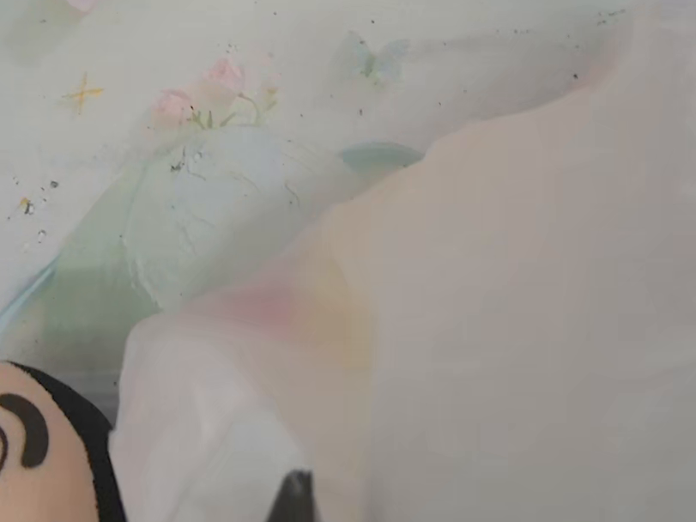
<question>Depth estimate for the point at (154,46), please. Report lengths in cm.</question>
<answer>About 38.7cm.</answer>
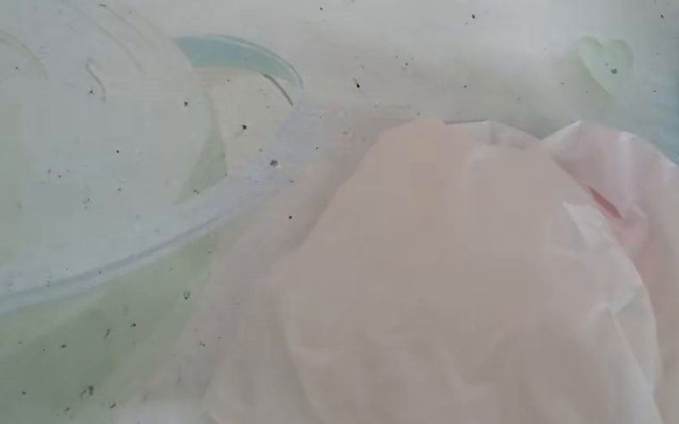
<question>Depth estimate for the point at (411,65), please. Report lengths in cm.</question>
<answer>About 28.5cm.</answer>
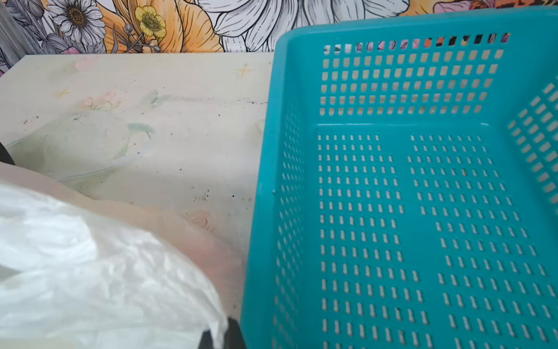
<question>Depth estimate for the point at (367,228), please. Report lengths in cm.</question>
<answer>About 29.9cm.</answer>
